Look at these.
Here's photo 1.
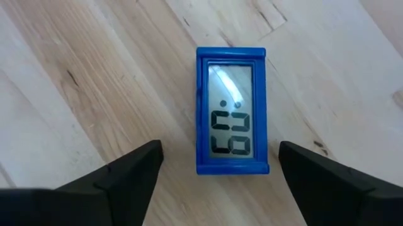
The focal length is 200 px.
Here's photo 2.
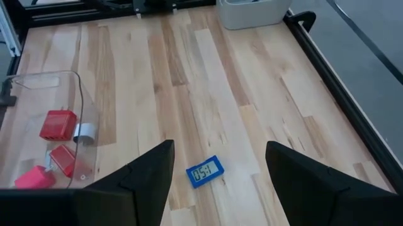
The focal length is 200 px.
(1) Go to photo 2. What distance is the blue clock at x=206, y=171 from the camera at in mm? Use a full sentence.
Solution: The camera is separated from the blue clock at x=206, y=171 by 367 millimeters.
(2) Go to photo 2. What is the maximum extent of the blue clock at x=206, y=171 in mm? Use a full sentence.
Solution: Judging from the image, the blue clock at x=206, y=171 is about 63 millimeters long.
